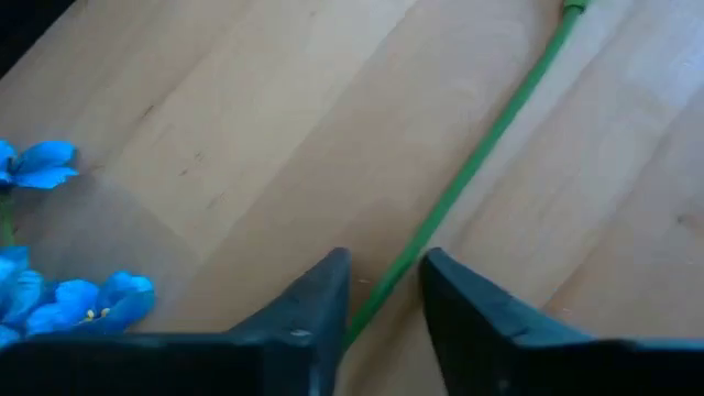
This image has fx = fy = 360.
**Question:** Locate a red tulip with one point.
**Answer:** No red tulip in view.

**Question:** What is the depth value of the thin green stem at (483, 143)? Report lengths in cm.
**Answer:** Roughly 9.9 centimetres.

